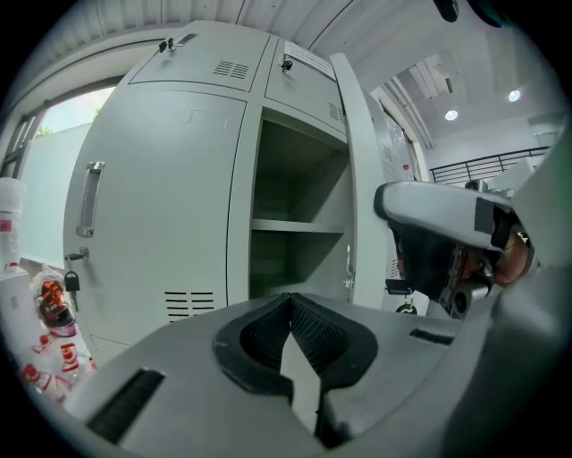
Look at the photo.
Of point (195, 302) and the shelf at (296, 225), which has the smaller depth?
point (195, 302)

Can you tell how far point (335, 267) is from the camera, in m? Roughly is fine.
approximately 0.38m

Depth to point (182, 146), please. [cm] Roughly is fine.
approximately 14cm

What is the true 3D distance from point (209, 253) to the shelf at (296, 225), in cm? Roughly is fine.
approximately 17cm

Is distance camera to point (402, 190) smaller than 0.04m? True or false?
false

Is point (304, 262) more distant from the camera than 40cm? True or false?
true

